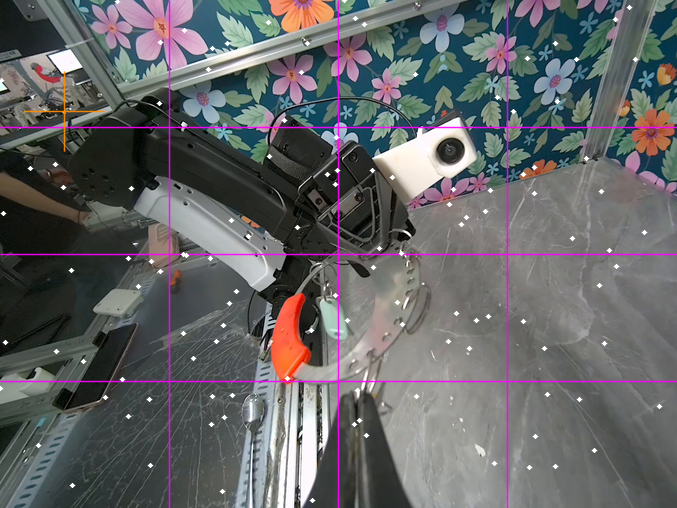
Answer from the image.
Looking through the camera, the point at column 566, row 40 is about 22.0 in away.
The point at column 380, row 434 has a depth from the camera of 3.0 in.
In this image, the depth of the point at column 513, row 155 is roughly 28.1 in.
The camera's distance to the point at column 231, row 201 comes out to 13.3 in.
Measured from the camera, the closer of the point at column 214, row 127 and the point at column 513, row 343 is the point at column 513, row 343.
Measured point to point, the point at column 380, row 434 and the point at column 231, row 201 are 12.3 in apart.
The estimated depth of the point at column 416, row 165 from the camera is 9.7 in.
